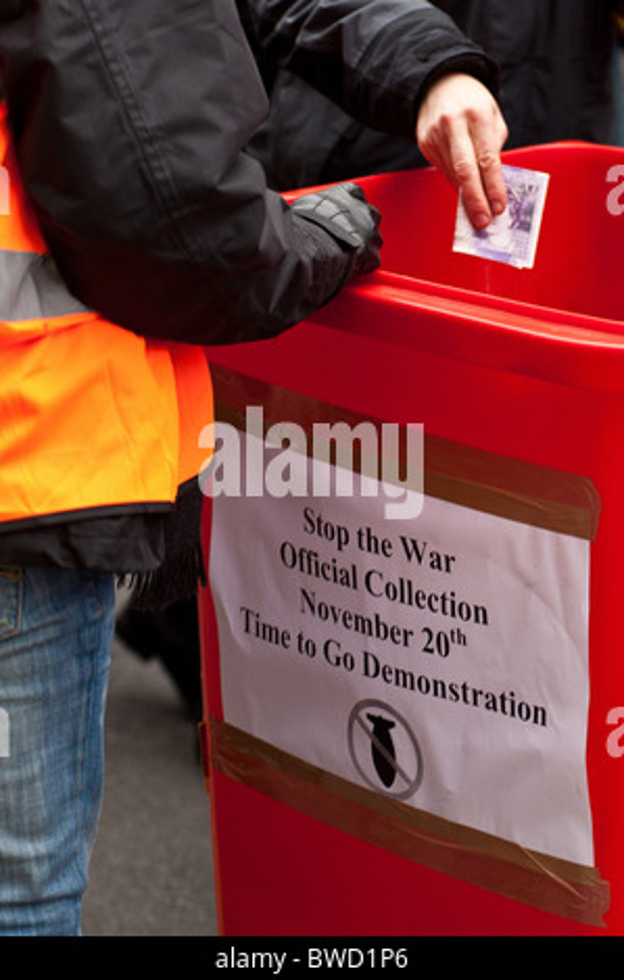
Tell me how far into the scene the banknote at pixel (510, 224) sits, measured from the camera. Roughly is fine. 226 cm
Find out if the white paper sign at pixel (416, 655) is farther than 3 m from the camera no
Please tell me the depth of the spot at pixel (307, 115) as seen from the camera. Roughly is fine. 261 cm
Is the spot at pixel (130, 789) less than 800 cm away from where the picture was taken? yes
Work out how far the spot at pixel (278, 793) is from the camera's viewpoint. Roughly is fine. 228 cm
